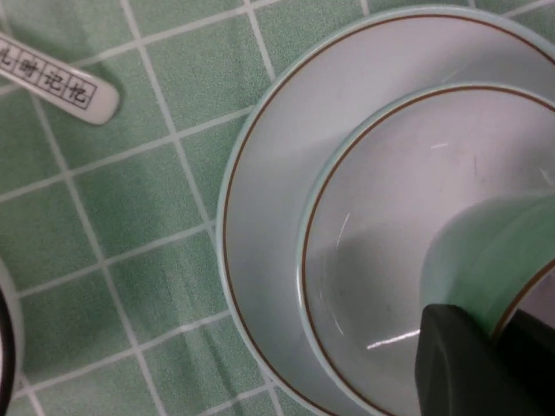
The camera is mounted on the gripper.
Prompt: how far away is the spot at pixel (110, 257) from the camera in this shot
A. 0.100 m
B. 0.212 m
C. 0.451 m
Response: B

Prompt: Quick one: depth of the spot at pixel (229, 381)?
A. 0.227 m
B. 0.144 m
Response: A

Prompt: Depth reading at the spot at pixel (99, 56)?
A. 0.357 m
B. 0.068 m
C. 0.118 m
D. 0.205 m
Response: D

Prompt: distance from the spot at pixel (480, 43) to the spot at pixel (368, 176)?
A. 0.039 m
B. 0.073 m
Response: B

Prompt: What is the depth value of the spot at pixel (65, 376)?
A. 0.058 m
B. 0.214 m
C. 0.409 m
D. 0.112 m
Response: B

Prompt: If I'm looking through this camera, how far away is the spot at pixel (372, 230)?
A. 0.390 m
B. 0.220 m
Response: B

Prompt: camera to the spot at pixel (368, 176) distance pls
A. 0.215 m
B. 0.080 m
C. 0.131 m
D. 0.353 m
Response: A

